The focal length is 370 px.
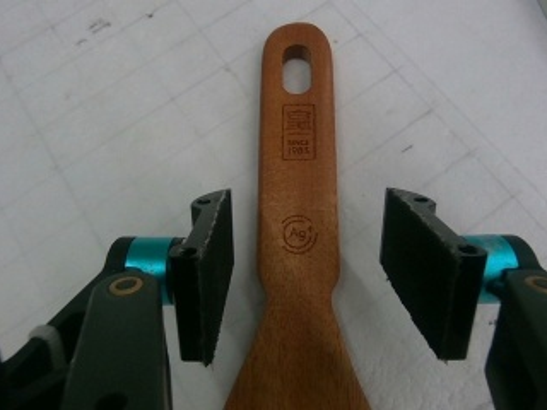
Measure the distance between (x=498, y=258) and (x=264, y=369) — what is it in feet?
0.22

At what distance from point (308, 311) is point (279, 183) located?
0.130ft

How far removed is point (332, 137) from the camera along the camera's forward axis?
12.0 cm

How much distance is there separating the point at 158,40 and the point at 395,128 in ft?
0.31

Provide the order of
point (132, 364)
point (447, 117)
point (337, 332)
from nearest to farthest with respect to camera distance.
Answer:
point (132, 364) → point (337, 332) → point (447, 117)

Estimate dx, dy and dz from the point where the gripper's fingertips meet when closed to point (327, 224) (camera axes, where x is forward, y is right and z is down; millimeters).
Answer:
(0, 9, 0)

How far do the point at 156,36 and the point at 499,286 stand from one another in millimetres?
139

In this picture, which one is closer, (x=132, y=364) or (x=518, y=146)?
(x=132, y=364)

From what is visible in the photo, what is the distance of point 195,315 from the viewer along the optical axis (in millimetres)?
71

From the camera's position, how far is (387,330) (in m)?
0.11

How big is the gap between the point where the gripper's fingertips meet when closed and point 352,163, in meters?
0.03

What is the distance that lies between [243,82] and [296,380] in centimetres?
10.0

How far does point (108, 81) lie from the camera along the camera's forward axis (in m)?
0.14

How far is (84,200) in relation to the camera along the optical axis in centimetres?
12.6

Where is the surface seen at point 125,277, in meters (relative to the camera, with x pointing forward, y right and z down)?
(0.069, -0.028, 0.014)

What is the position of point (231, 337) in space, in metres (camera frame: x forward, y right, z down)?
(0.112, -0.013, 0.040)

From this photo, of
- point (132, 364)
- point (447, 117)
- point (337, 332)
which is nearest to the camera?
point (132, 364)

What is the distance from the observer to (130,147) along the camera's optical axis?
0.427 ft

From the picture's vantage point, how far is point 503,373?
6.6cm

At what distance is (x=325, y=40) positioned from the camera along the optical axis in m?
0.13

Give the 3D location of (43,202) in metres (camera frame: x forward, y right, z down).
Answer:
(0.127, -0.079, -0.001)

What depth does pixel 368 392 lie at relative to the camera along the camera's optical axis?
10.6 cm

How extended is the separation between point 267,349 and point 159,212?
5.6 centimetres

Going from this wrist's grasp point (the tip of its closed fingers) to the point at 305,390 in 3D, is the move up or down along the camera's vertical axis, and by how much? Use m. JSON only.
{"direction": "down", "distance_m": 0.044}

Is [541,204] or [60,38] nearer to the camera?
[541,204]

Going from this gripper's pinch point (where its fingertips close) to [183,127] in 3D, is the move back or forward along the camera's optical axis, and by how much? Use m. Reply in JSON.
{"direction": "forward", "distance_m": 0.019}

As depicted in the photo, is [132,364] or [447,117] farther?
[447,117]
